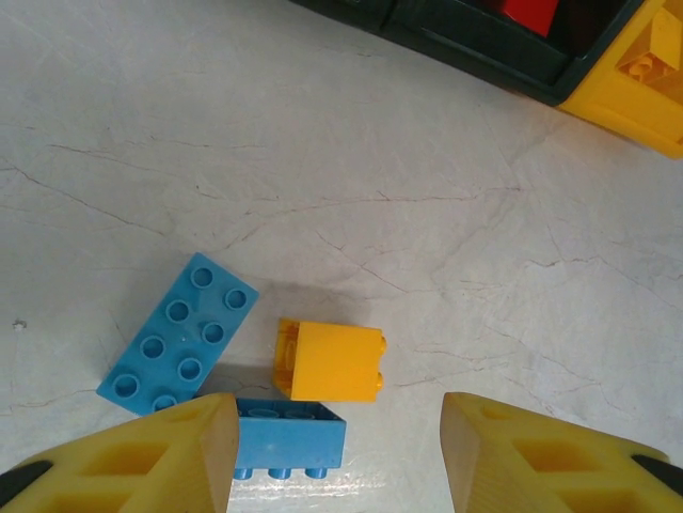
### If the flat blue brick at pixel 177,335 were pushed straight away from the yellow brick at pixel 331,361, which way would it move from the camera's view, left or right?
Left.

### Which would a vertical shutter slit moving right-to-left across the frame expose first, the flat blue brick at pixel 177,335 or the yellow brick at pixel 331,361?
The yellow brick.

